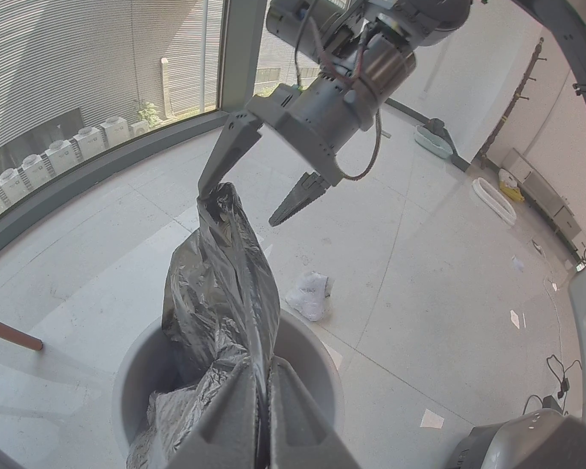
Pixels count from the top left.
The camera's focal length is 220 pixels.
| farther from lens, the spot at [63, 223] or the spot at [432, 150] | the spot at [432, 150] |
| the spot at [368, 406] or the spot at [402, 209] farther away | the spot at [402, 209] |
| camera-to-spot at [289, 278] distance | 55.9cm |
| camera depth of the spot at [90, 219] | 48.0cm |
| range to the spot at [321, 312] | 48.6cm |
| the spot at [321, 312] / the spot at [289, 278] distance | 12.2cm |
